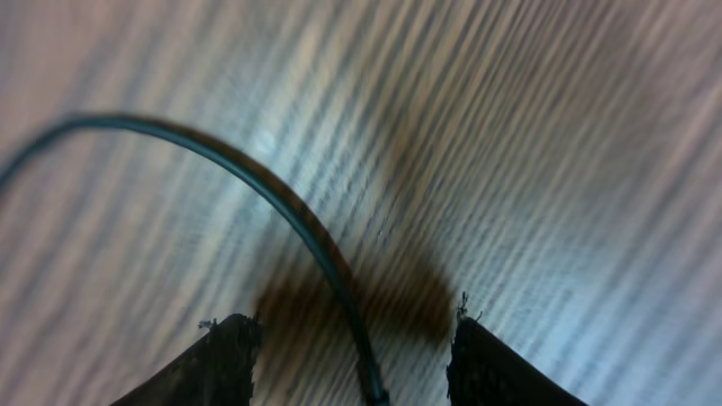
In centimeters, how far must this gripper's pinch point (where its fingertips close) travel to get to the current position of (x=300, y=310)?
1.8

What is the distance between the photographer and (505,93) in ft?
0.30

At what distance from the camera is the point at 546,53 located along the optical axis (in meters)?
0.09

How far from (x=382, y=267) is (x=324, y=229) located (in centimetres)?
1.9

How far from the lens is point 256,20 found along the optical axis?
9.3 centimetres

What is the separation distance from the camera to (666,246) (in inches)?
3.71

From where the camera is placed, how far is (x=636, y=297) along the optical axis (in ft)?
0.32

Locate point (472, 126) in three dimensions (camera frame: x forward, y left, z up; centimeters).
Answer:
(9.3, -2.9, 1.9)

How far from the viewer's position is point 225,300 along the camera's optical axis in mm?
104

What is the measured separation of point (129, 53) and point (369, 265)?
0.279ft

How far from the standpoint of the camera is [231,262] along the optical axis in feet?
0.34

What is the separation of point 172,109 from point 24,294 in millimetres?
73

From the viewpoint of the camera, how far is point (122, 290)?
0.346 ft

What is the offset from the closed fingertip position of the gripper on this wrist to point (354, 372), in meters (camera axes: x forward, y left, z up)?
(0.010, 0.001, -0.014)

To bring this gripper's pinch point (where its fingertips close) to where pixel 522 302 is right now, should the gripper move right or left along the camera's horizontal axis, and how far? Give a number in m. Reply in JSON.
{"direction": "right", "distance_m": 0.045}

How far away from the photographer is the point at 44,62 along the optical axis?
0.320 ft

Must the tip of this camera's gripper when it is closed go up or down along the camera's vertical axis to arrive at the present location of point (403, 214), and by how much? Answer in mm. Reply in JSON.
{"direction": "up", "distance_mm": 31}

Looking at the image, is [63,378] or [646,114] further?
[63,378]

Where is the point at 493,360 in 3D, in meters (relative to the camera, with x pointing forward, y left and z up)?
(0.070, -0.026, -0.031)

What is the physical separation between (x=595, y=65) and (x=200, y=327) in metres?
0.13

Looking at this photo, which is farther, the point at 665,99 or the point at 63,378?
the point at 63,378

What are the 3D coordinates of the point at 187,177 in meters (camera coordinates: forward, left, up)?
(0.099, 0.046, 0.006)

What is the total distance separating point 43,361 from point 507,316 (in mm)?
138

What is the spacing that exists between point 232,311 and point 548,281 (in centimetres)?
8.8
